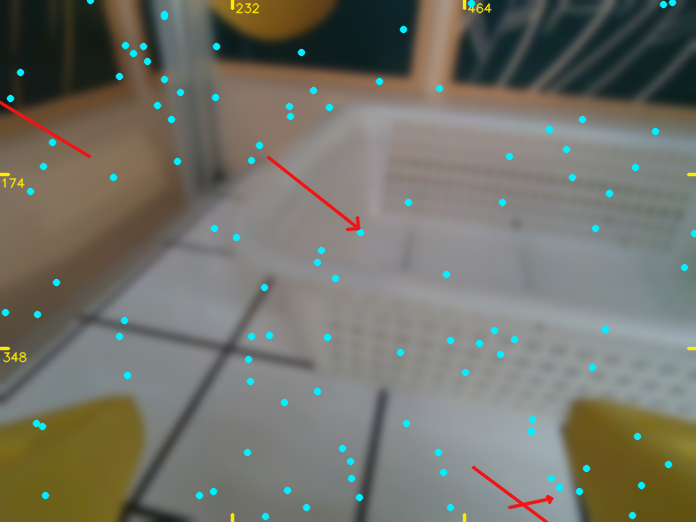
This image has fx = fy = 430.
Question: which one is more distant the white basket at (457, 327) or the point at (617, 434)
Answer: The white basket at (457, 327).

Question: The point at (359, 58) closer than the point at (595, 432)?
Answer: Nope.

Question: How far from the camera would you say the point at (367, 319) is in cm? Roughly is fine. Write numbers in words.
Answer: Twenty centimetres.

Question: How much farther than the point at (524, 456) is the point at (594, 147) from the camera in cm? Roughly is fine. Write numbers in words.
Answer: Fourteen centimetres.

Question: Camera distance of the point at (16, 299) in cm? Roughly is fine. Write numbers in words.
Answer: Thirty centimetres.

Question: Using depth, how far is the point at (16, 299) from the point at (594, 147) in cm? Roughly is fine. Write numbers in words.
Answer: Forty-six centimetres.

